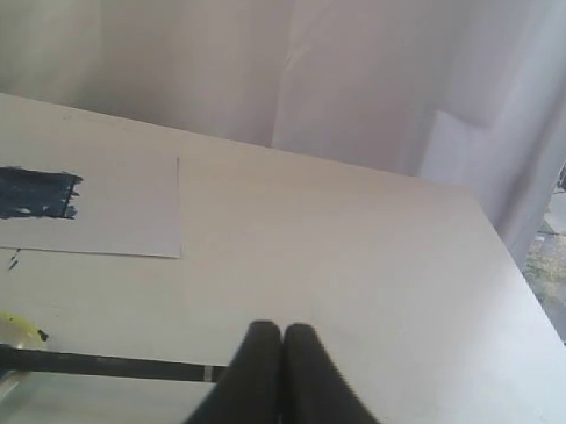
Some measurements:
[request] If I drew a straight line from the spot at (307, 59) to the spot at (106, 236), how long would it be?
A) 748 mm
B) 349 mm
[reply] B
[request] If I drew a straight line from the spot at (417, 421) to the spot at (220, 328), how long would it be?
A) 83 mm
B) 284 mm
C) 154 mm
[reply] C
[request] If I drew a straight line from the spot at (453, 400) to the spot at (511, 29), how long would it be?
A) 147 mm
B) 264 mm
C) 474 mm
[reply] C
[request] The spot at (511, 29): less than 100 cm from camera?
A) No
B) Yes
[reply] B
